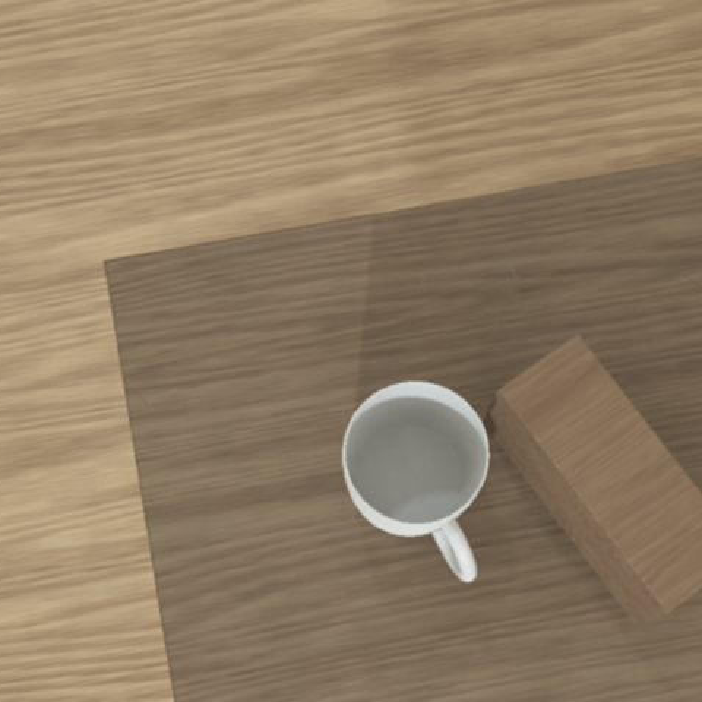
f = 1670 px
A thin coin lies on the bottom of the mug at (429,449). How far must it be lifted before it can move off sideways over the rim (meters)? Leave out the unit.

0.09

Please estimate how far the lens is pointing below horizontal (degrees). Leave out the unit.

76

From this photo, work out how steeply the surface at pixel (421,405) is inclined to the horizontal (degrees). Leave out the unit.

86

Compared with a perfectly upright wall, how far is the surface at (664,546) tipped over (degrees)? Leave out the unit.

90

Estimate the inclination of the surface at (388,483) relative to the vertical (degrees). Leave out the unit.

90

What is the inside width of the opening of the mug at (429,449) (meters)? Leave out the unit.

0.09

